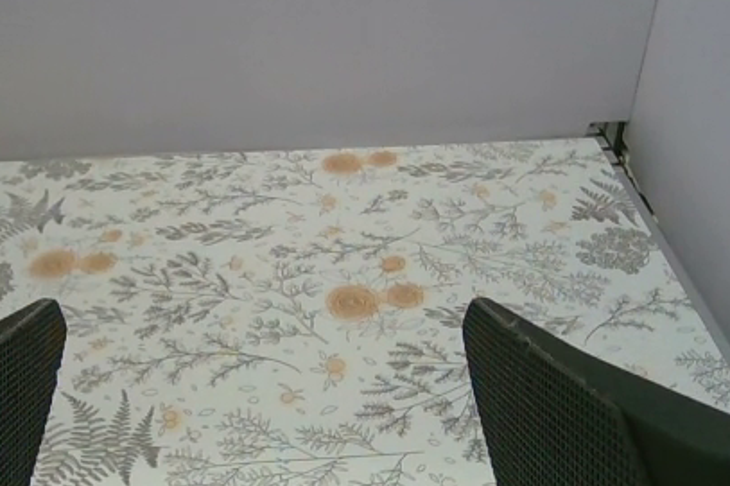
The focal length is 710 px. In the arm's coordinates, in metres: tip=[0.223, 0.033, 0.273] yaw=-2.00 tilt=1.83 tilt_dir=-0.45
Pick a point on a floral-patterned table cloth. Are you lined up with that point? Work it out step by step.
Floral-patterned table cloth: pixel (264, 476)
Where the gripper would land if lowered vertically: below the image
Error right in the image ≈ -0.029 m
Error up in the image ≈ 0.146 m
Image right, in the arm's axes = (cos(yaw), sin(yaw)) = (cos(-2.00), sin(-2.00)) = (-0.416, -0.909)
Image up, in the arm's axes = (-sin(yaw), cos(yaw)) = (0.909, -0.416)
Move = error right × image right + error up × image up = -0.029 × (-0.416, -0.909) + 0.146 × (0.909, -0.416) = (0.145, -0.034) m
Goal = tip + move = (0.223, 0.033) + (0.145, -0.034) = (0.368, -0.001) m
Length of the move = √(0.145² + (-0.034)²) = 0.149 m
Lined up (within 0.02 m)? 0.149 ≥ 0.02, so no
